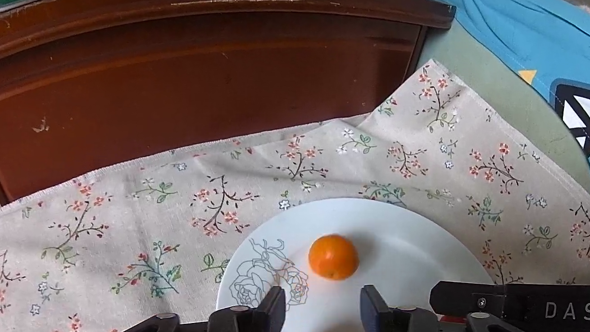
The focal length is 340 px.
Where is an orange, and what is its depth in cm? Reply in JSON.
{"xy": [333, 256], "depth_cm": 22.4}
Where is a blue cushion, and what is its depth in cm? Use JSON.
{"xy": [572, 51], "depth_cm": 21.1}
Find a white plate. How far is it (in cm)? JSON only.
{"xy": [414, 235], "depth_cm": 27.0}
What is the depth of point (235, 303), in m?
0.195
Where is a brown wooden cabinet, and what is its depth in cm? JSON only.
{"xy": [189, 73], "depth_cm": 23.5}
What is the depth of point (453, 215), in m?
0.306
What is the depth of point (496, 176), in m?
0.307
